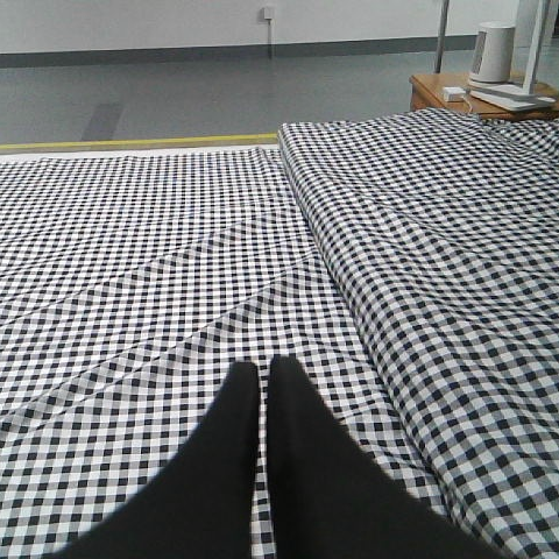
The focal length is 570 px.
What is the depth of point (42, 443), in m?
0.672
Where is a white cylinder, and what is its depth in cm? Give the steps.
Location: (493, 55)
Endpoints: (475, 50), (511, 55)
Apparent size = √((511 − 475)² + (55 − 50)²) = 36 px
Physical size ≈ 11.5 cm
Depth = focal length × physical size ÷ apparent size = 570 × 11.5 ÷ 36 = 182.1 cm
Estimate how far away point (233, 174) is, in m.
1.368
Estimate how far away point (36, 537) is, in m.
0.572
